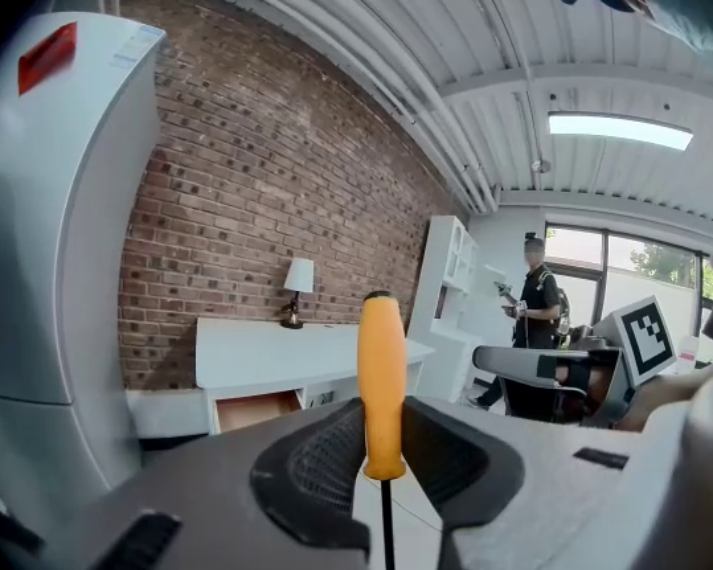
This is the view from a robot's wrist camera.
Prompt: how far between the point at 494,201 and the handle near 381,386
Response: About 3.149 metres.

Prompt: depth of the handle near 381,386
Response: About 0.095 metres.

Prompt: Give me the depth of the point at 371,310.
Response: About 0.110 metres.

Prompt: From where this photo was taken, how far away is the point at 464,203?
Response: About 2.693 metres.

Prompt: How distant is the point at 369,200 from the point at 511,378?
Response: About 1.543 metres.

Prompt: Which one is farther, camera-wise: the point at 494,201 or the point at 369,200?
Response: The point at 494,201.

Prompt: Which is more close to camera, the point at 254,386 or the point at 396,277?
Response: The point at 254,386.

